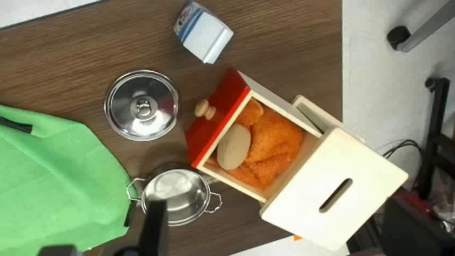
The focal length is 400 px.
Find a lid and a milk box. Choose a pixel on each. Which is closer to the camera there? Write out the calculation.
Lid: at (142, 106), depth ≈ 50.4 cm
Milk box: at (202, 34), depth ≈ 40.1 cm
Comparison: 40.1 < 50.4
Closer: milk box
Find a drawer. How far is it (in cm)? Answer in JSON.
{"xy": [204, 136], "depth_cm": 47.3}
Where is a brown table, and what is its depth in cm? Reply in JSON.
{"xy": [54, 72], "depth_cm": 46.0}
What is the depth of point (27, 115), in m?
0.470
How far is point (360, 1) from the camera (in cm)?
129.1
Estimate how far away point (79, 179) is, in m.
0.524
